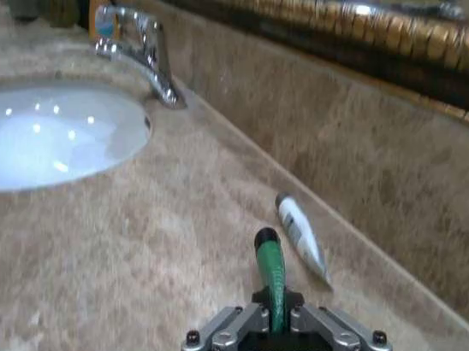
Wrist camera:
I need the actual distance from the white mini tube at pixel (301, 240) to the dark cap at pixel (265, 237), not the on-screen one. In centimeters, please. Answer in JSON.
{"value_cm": 5.2}
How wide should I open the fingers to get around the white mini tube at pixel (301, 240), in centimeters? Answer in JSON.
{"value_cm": 2.6}
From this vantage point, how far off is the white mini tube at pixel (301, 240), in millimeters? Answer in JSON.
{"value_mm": 289}
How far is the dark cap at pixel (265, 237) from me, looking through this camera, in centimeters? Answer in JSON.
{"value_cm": 25.3}
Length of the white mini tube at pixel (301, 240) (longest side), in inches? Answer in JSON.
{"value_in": 4.1}
